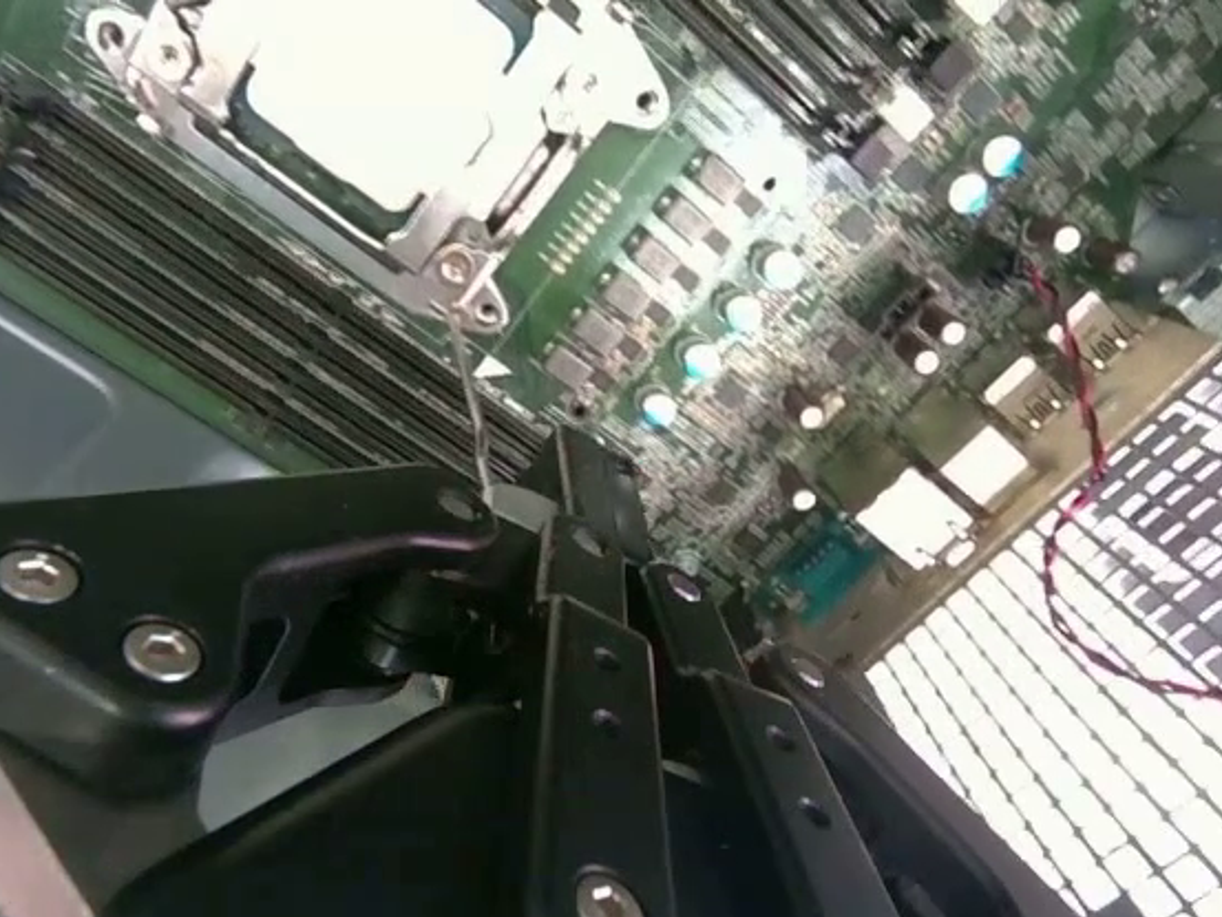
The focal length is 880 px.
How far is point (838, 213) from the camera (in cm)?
19.7
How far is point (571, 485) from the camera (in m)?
0.143
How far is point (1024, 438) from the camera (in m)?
0.204
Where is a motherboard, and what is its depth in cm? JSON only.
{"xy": [732, 237], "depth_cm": 19.9}
